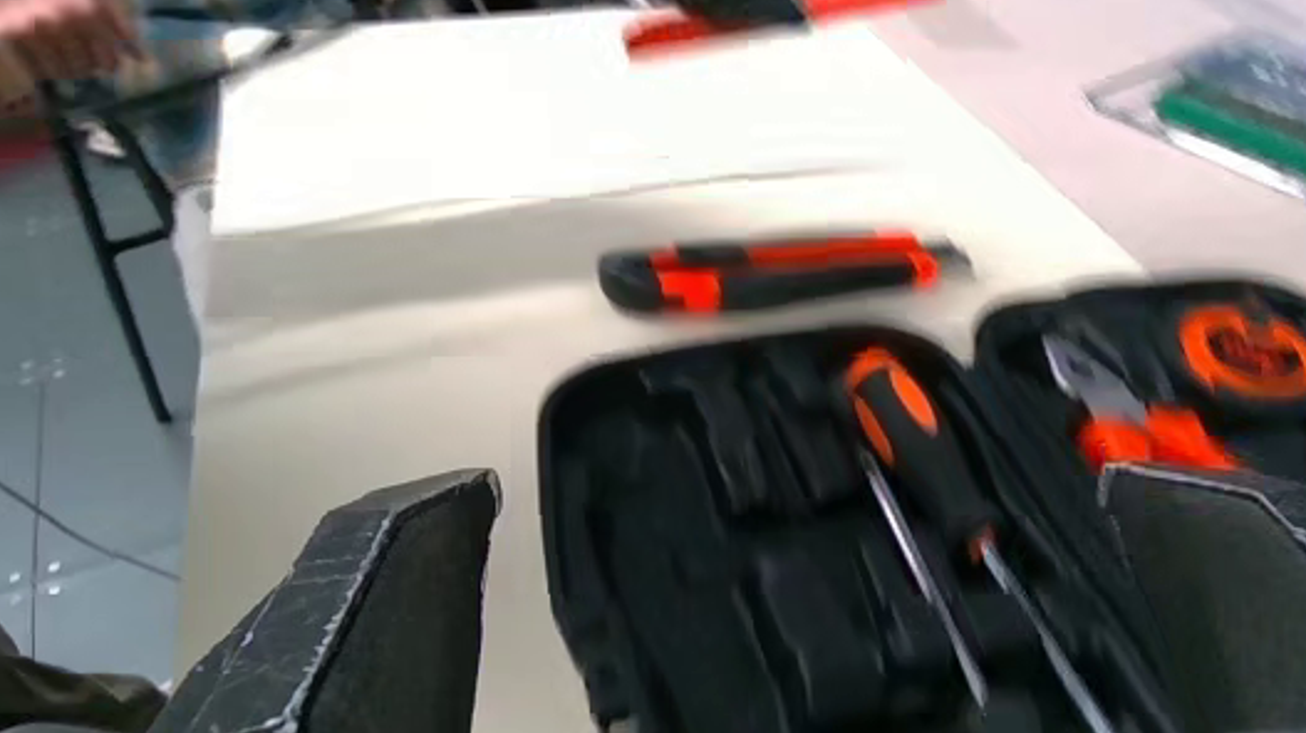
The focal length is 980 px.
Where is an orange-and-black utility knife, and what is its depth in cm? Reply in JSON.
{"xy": [712, 276], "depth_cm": 38.3}
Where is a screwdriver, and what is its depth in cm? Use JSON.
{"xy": [910, 439], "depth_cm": 30.0}
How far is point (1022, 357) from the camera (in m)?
0.349
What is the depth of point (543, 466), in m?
0.284
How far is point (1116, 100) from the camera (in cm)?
57.0
